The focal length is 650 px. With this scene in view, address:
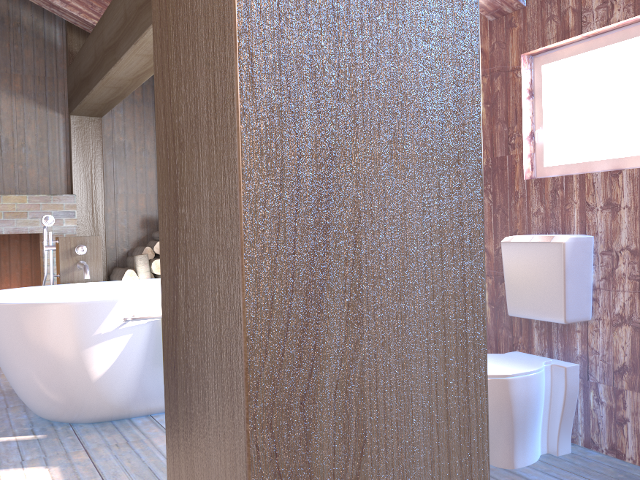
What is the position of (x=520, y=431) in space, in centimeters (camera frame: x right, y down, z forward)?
(78, 75, 253)

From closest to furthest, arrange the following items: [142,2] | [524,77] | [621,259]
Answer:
1. [621,259]
2. [524,77]
3. [142,2]

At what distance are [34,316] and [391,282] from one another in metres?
2.84

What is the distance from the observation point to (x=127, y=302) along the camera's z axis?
10.3ft

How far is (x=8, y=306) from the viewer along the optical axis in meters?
3.03

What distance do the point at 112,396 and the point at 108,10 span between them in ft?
7.74

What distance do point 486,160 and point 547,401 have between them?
121 centimetres

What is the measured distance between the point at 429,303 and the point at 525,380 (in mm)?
2071

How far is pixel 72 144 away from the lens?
18.1 feet

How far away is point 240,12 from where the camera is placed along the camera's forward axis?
514mm

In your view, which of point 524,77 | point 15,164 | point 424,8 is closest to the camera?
point 424,8

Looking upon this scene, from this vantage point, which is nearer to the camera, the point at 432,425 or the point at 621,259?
the point at 432,425

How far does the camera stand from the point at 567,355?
2.83 metres

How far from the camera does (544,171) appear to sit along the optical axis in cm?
299

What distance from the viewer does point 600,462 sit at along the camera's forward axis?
259 cm

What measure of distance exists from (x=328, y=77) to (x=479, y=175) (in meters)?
0.19

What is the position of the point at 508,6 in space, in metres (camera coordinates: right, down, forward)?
(0.88, -1.09, 3.00)

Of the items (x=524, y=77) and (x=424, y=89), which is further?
(x=524, y=77)

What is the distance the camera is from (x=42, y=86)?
5.49 metres

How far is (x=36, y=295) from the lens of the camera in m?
3.96

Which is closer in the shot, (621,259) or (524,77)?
(621,259)

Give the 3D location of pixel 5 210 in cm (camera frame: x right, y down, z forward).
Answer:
(-251, -24, 516)

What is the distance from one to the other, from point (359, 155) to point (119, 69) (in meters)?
3.80
